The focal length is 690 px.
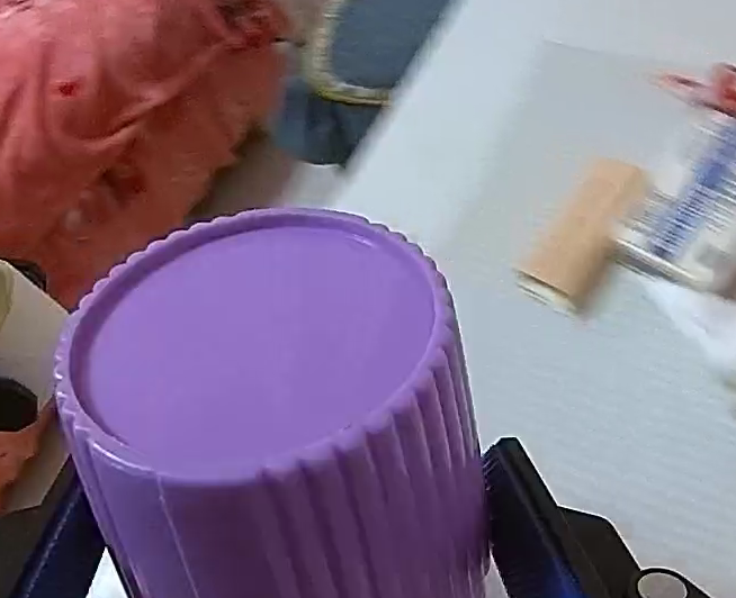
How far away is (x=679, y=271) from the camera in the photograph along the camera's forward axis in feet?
0.940

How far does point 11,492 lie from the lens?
1163mm

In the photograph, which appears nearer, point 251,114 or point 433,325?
point 433,325

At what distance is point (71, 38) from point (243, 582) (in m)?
1.253

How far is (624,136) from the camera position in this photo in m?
0.367

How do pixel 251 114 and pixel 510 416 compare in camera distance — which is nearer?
pixel 510 416

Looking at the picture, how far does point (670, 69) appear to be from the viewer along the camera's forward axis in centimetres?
39.1

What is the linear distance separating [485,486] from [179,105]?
1302mm

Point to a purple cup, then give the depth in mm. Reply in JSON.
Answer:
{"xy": [270, 449], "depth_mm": 73}

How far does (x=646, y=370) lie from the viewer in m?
0.282

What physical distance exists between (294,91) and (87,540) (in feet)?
3.303

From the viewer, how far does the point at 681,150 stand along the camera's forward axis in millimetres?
325

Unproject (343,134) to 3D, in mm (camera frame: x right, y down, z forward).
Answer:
(-35, -256, 1064)

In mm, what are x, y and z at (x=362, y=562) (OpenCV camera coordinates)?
(0, 31, 79)

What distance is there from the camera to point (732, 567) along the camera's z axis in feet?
0.730

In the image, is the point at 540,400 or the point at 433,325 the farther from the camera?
the point at 540,400

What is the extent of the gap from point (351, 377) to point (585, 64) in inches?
15.56

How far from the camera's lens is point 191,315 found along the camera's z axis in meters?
0.091
